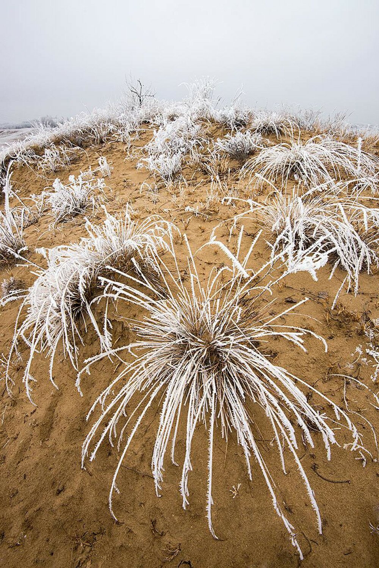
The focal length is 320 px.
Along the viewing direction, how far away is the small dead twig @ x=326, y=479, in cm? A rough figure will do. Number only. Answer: 66
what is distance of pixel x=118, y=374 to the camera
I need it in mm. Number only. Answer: 871
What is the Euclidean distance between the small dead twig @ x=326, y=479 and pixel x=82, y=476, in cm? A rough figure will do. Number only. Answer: 54
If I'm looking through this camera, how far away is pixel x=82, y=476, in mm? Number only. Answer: 736
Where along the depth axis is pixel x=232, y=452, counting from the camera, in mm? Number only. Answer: 718
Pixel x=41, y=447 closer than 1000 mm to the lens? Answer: Yes.
